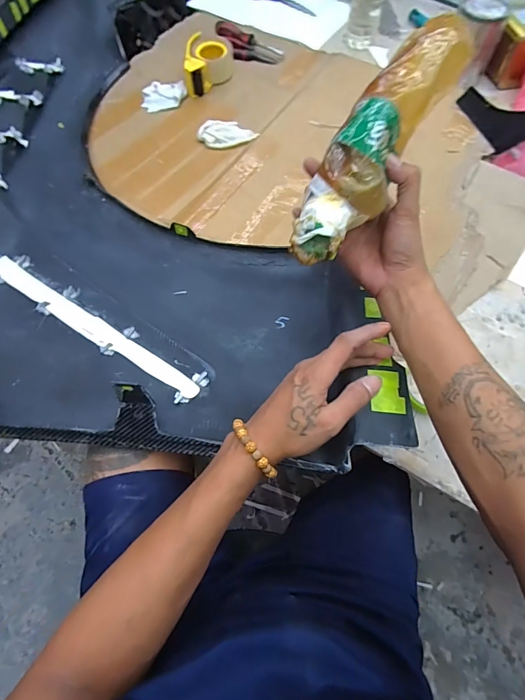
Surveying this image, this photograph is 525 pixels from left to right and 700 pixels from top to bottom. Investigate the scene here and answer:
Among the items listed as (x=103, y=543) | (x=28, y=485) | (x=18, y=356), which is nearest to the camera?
(x=103, y=543)

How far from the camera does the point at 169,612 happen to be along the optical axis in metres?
0.32

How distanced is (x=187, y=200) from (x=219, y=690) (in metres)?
0.71

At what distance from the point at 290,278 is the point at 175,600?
42.5 centimetres

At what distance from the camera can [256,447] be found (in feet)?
1.11

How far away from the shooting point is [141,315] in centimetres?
54.3

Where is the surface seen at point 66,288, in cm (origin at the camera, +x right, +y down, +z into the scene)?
(-29.6, -9.3, 57.3)

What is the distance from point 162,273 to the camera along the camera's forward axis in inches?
23.05

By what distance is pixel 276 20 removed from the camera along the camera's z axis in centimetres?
97.5

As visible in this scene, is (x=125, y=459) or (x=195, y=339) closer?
(x=125, y=459)

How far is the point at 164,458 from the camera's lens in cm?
46.2

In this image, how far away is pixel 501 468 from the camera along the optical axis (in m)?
0.29

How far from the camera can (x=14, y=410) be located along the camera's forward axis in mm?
458

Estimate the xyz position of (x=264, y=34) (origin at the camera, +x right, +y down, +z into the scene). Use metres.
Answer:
(0.005, -0.792, 0.948)

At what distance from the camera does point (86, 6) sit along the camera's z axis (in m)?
0.92

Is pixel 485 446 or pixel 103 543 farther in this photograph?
pixel 103 543

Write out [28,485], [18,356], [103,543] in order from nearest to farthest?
[103,543]
[18,356]
[28,485]

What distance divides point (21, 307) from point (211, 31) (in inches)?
33.55

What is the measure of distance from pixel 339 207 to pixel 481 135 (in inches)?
25.45

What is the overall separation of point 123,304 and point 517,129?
79.3cm

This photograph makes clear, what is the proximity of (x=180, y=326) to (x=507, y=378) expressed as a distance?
0.49 metres

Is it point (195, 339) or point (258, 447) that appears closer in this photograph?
point (258, 447)

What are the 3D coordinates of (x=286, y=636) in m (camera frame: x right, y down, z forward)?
(0.021, 0.243, 0.320)
